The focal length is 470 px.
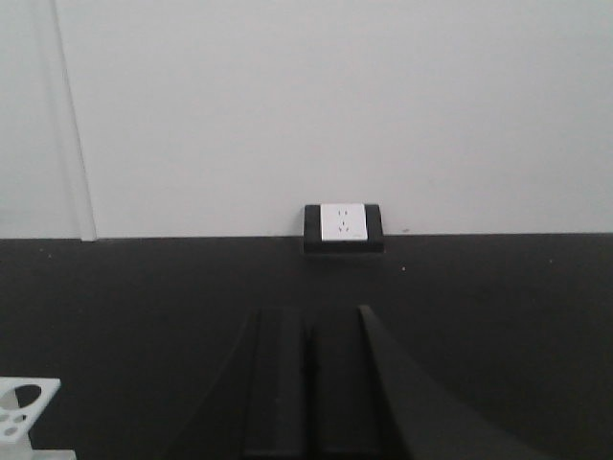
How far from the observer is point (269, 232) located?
0.951m

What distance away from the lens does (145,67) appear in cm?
84.5

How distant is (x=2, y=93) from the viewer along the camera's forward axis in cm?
86.1

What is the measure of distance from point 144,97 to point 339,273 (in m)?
0.474

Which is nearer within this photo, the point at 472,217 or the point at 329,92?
the point at 329,92

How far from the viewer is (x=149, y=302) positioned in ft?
2.351

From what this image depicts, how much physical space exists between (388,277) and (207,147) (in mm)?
412

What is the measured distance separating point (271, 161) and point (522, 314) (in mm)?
499

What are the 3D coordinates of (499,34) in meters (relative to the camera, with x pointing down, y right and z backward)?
(-0.311, 0.331, -0.822)

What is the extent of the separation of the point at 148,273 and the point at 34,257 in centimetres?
24.2

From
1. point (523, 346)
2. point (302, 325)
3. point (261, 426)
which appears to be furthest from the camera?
point (523, 346)

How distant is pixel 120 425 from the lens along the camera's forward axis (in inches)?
19.15

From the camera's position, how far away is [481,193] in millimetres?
917

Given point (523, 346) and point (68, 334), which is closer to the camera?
point (523, 346)

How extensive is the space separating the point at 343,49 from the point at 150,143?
1.292 feet

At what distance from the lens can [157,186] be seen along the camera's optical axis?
3.019 feet

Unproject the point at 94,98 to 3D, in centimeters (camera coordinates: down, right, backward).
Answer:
(-21.3, -38.5, -86.3)

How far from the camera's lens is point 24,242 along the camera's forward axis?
93.5cm

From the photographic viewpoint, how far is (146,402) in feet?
1.699

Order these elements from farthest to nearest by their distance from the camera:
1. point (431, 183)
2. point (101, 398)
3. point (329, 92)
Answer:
point (431, 183), point (329, 92), point (101, 398)

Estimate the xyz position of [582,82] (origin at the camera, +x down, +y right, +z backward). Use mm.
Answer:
(-235, 488, -845)

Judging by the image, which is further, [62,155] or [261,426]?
[62,155]

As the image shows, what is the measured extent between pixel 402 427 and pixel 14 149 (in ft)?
3.323
